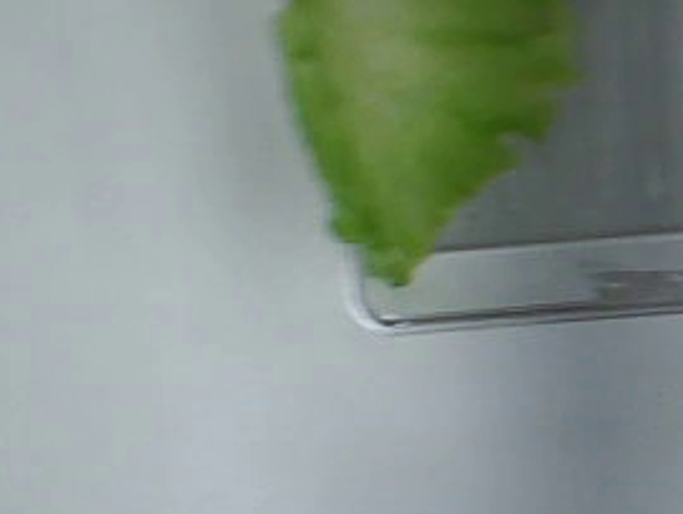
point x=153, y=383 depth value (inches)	12
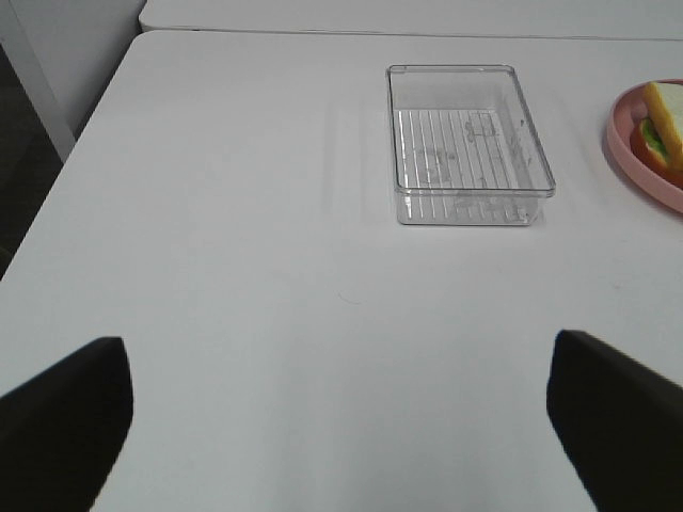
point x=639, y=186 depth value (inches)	20
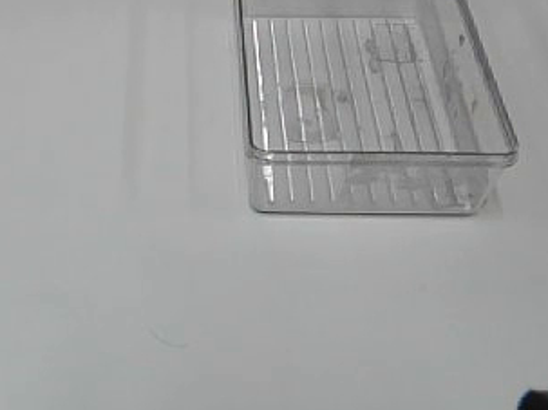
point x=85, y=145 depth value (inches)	20
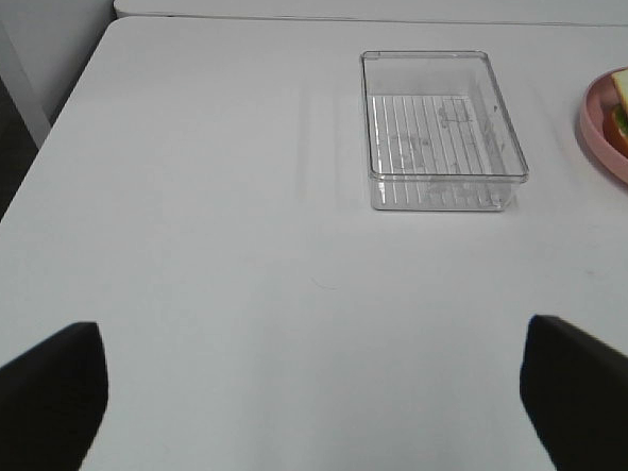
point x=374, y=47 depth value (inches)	26
